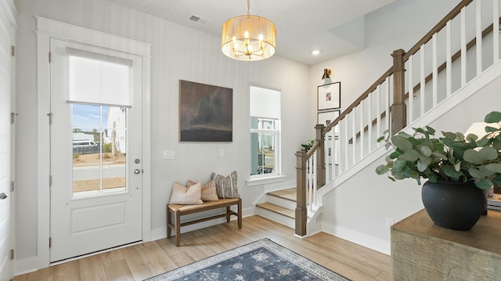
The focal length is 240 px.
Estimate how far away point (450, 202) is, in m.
0.917
